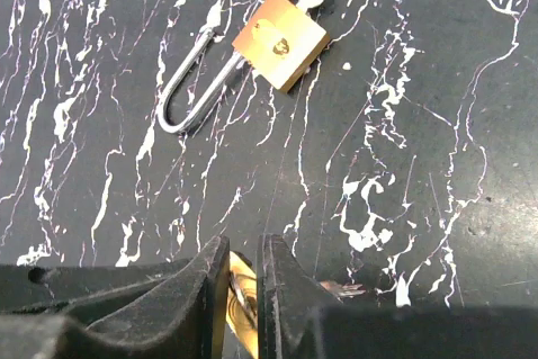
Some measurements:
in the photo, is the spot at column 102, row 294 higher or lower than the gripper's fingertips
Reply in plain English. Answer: In the photo, the spot at column 102, row 294 appears lower than the gripper's fingertips.
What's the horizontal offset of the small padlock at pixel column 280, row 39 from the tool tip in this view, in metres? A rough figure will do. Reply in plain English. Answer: 0.02 metres to the right, roughly.
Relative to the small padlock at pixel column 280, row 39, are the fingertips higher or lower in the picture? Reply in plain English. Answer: The fingertips are lower in the picture.
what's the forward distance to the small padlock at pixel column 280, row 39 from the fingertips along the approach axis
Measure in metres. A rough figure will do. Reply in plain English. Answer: It's 0.17 metres.
